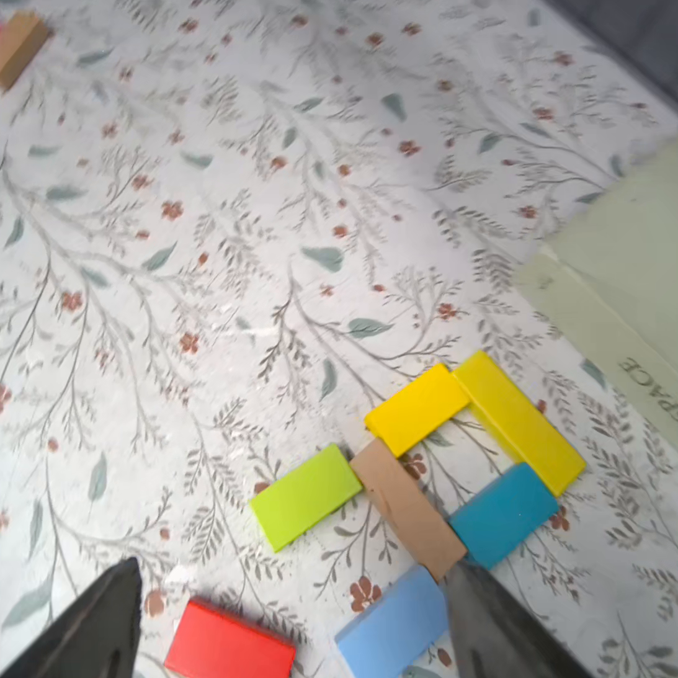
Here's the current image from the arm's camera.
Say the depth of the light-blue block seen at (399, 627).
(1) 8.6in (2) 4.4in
(1)
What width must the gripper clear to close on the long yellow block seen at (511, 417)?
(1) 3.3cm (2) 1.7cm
(1)
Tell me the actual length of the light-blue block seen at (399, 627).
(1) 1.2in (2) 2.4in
(2)
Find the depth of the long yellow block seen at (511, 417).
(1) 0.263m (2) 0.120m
(1)
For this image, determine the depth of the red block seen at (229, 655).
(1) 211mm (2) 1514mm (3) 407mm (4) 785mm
(1)
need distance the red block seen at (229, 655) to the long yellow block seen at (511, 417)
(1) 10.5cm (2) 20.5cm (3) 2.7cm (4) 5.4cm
(2)
